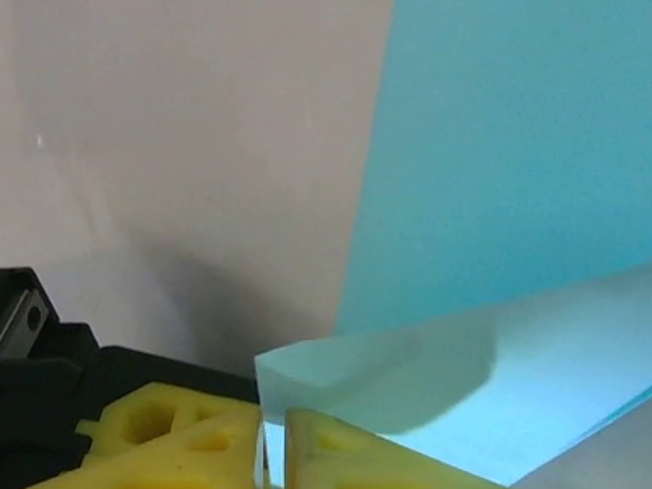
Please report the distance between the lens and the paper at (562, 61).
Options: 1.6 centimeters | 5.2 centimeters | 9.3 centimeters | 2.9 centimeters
9.3 centimeters
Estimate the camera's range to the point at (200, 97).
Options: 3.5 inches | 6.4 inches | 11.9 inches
6.4 inches
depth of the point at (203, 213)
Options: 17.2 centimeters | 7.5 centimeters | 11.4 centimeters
17.2 centimeters
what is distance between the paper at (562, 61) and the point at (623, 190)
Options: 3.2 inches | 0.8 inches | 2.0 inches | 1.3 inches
0.8 inches
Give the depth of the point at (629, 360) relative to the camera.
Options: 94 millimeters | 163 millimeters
94 millimeters
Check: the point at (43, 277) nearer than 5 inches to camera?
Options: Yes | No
No
